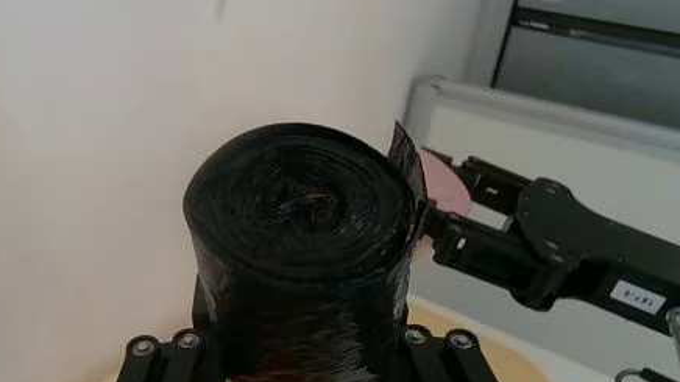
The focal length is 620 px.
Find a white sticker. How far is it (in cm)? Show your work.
Pixel: (635, 293)
Endpoints: (614, 288), (660, 306)
Size in pixels = √((660 - 614)² + (306 - 288)²) = 49 px
True size ≈ 2.1 cm
Depth = focal length × true size / size in pixels = 620 × 2.1 / 49 = 26.6 cm
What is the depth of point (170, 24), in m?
0.350
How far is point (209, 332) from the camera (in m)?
0.156
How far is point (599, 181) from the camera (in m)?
0.736
